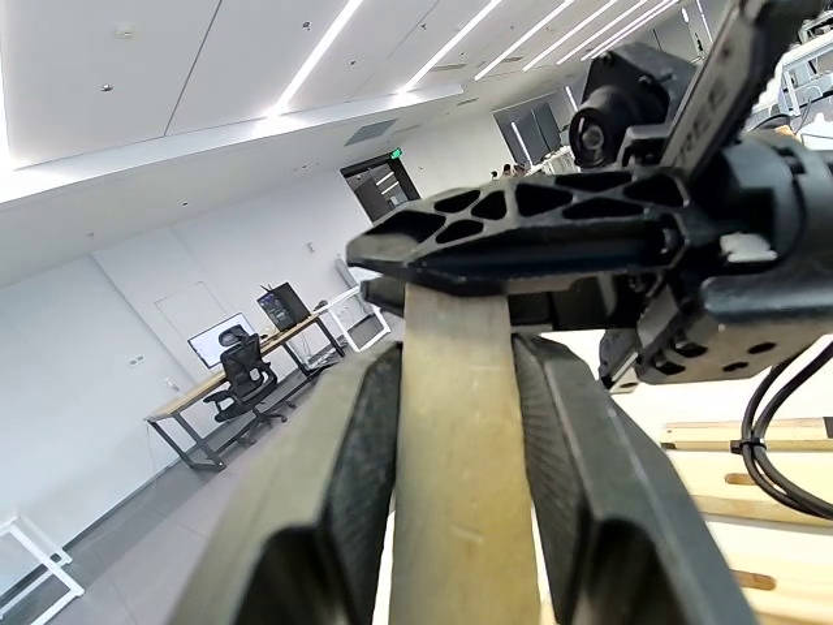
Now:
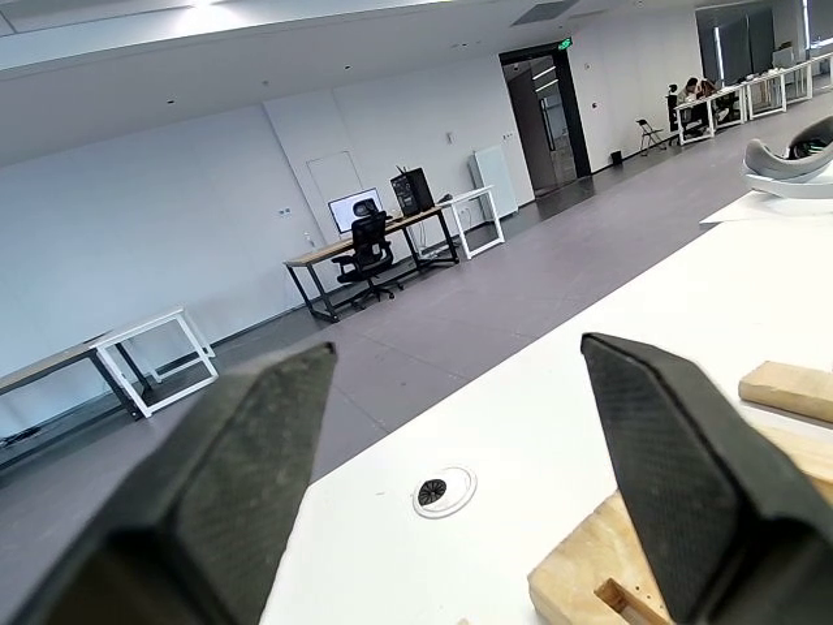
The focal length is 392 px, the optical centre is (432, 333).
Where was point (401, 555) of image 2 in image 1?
out of view
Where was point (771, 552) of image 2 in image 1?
on the gripper
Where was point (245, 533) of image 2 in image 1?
on the gripper
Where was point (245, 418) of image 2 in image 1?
on the gripper
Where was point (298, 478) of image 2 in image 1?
on the gripper
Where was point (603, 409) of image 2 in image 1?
on the gripper
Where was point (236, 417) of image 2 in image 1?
on the gripper
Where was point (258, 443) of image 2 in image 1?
on the gripper
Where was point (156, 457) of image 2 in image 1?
on the gripper
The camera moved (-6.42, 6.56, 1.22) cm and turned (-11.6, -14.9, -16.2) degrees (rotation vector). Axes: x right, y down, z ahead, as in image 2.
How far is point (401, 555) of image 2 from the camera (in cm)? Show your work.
Match in image 1: out of view, so can't triangulate
Depth by eye ≈ 31.7 cm
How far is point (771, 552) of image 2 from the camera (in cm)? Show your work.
Match in image 1: it moves with the camera, so can't triangulate
Depth by eye ≈ 4.7 cm
